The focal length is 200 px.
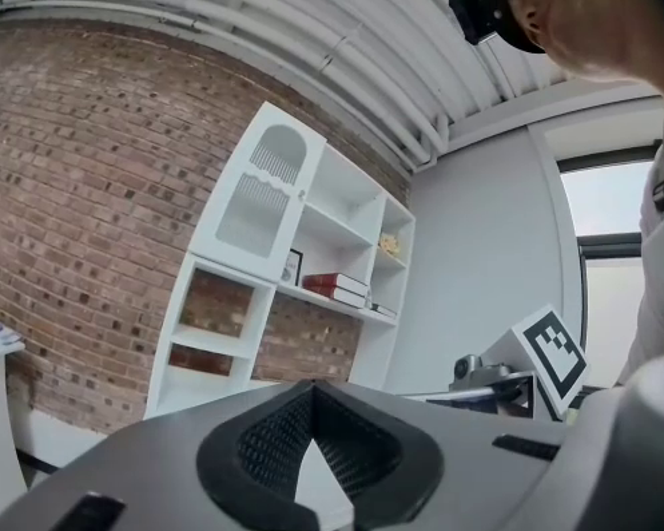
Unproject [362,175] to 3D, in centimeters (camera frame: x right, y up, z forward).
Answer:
(15.7, 44.6, 96.9)

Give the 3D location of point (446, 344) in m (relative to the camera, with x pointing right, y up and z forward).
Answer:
(0.698, -0.461, 1.090)

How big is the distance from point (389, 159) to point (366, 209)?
2.940 feet

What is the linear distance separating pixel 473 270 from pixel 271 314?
1.211 meters

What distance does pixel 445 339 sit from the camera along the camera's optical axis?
3.636 feet

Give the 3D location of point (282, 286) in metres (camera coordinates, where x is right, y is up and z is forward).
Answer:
(-0.171, -0.074, 0.681)

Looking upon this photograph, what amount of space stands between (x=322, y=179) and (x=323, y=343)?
2.926 ft

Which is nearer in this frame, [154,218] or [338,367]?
[154,218]

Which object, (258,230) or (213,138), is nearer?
(258,230)

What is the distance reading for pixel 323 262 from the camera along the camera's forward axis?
1.043m

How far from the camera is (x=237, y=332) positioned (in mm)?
824

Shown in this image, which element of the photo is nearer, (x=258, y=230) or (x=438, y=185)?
(x=258, y=230)

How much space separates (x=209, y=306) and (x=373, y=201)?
968mm

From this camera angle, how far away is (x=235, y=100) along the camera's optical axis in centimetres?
90.0

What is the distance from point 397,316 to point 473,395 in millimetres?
996

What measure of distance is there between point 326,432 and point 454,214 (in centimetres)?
163.4

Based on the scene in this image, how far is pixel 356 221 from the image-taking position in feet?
3.632

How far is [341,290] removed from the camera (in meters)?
0.769

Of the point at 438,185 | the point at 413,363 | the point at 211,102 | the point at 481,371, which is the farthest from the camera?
the point at 438,185

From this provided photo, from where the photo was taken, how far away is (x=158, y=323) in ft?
2.073

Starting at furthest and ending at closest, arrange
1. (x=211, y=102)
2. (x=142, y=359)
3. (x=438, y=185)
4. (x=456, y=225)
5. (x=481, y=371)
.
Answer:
(x=438, y=185) → (x=456, y=225) → (x=211, y=102) → (x=142, y=359) → (x=481, y=371)

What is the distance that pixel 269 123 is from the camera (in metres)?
0.662

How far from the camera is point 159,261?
0.660 metres
